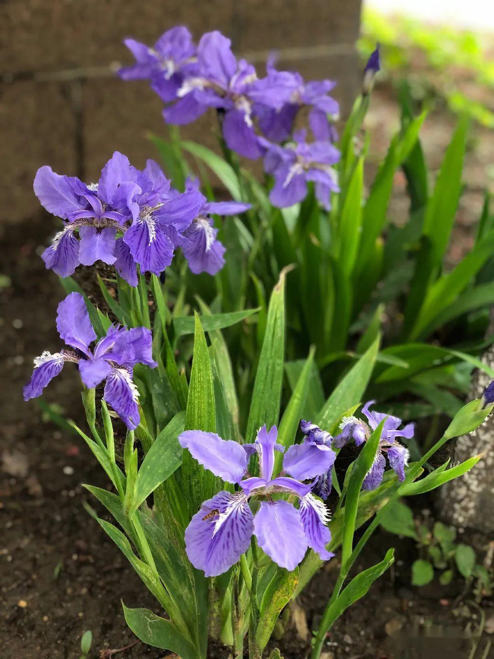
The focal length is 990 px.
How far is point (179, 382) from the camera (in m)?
0.75
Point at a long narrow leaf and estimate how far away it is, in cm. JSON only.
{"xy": [199, 422], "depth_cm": 68.0}
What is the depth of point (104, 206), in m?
0.65
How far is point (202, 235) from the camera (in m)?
0.76
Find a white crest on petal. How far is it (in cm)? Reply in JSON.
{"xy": [229, 511], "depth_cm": 60.0}
